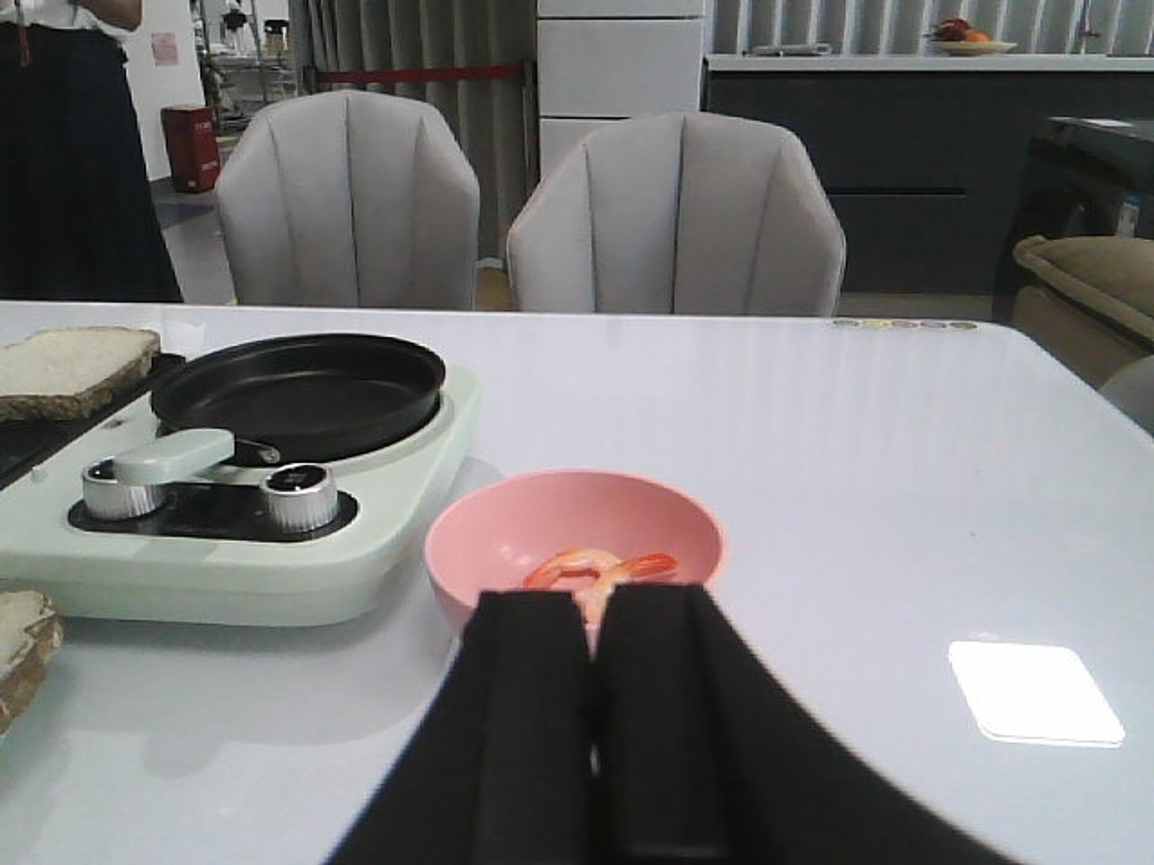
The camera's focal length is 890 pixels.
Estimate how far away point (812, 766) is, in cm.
7.5
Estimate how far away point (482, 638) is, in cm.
10.1
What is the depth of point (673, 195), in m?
1.348
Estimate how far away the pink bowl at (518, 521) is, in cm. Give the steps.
Actual size ≈ 13.3 cm
Edges: (428, 565), (708, 512)
Size in the image = √((708 - 428)² + (565 - 512)²) = 285 px
Distance from the camera = focal length · actual size / size in the image = 890 · 13.3 / 285 = 41.5 cm
